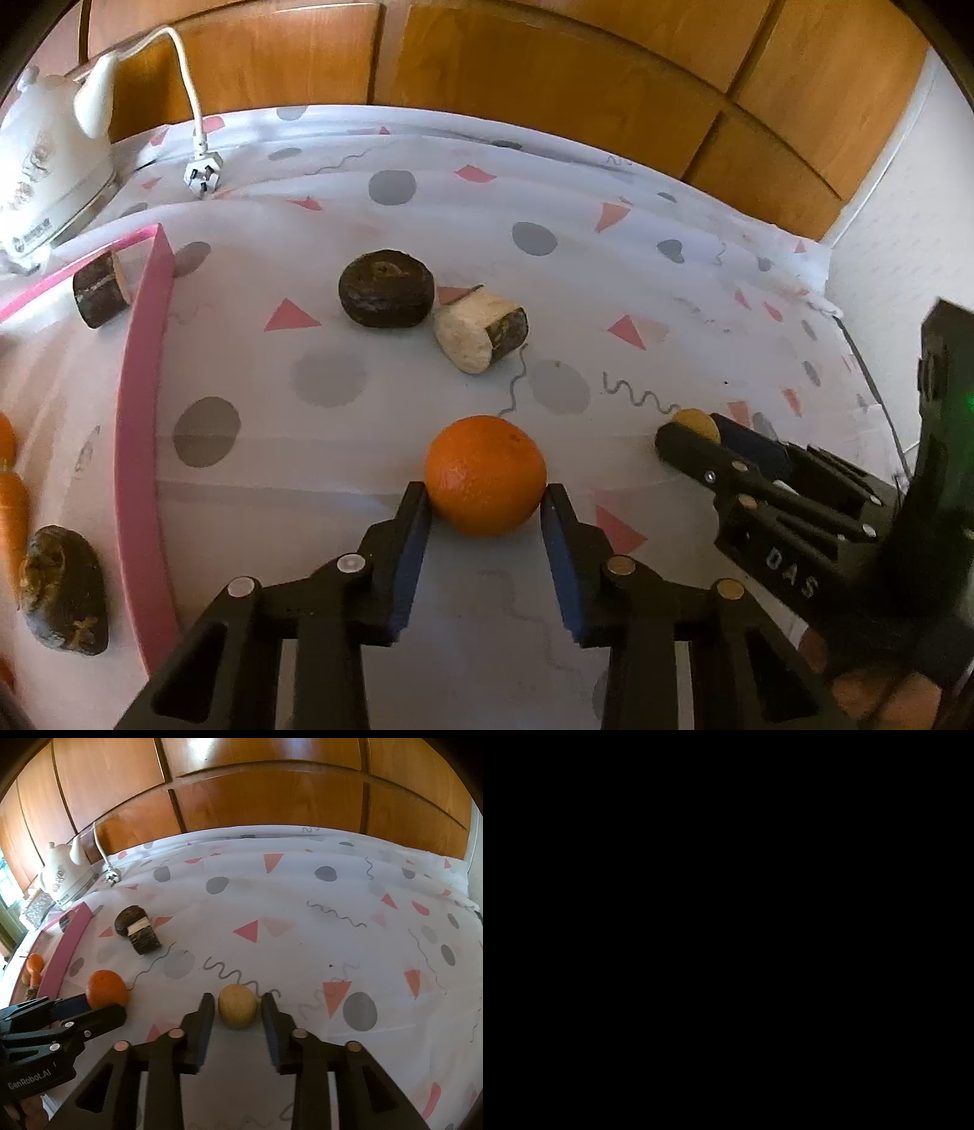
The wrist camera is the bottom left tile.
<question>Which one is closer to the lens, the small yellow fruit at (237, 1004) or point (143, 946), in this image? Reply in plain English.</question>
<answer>The small yellow fruit at (237, 1004).</answer>
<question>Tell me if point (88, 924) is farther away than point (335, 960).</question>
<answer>yes</answer>
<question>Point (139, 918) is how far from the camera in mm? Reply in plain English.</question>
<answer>It's about 183 millimeters away.</answer>
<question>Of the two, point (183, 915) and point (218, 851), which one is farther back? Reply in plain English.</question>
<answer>Point (218, 851) sits farther back.</answer>
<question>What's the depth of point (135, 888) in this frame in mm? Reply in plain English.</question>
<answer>I'd estimate 250 millimeters.</answer>
